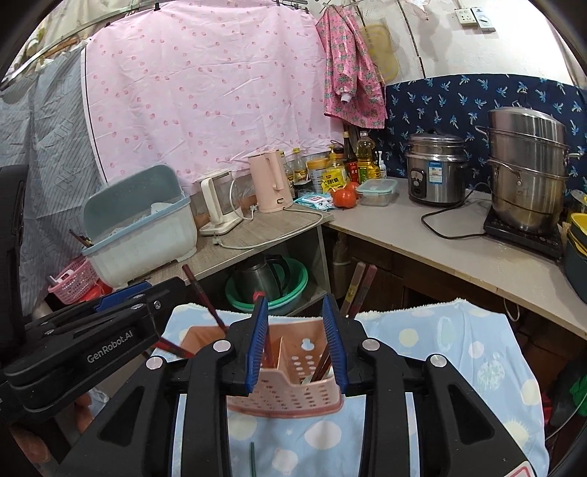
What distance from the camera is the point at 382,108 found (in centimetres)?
92.2

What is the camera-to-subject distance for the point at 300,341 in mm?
259

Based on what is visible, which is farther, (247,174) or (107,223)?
(247,174)

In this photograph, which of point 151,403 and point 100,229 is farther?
point 100,229

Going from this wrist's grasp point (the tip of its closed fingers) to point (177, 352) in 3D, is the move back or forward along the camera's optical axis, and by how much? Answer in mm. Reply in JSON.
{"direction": "forward", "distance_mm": 58}

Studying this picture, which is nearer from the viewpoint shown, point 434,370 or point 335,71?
point 434,370

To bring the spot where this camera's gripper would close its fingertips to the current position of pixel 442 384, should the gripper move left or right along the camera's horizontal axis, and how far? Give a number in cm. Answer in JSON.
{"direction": "right", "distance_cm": 4.6}

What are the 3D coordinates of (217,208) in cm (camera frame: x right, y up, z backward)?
(-27.7, 13.7, -77.2)

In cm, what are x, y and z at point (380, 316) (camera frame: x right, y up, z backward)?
(15.9, -12.9, -38.9)

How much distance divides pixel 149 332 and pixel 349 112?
1196mm

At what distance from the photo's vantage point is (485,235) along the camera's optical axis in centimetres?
48.3

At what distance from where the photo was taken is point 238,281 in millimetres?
887

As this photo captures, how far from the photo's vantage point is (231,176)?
81.5 centimetres

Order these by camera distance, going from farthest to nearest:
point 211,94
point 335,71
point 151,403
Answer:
point 335,71, point 211,94, point 151,403

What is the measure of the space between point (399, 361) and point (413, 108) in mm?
1140

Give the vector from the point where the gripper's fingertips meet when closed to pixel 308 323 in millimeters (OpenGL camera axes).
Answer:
(14, -47, -112)

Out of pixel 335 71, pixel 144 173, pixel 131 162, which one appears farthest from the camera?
pixel 335 71

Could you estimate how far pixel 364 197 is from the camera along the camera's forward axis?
0.831 metres

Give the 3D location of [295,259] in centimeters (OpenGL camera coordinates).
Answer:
(0.4, -5.5, -100.5)

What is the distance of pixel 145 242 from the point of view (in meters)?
0.566

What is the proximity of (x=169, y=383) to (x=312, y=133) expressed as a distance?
47.85 inches

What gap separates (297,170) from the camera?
3.470 feet

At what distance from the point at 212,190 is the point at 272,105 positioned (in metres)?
0.521

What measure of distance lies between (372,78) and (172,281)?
3.862 ft

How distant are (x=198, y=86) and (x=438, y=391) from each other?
3.422 ft

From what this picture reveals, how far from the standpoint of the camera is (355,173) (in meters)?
1.047

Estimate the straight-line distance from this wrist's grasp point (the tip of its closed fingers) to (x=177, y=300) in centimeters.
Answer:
8.2
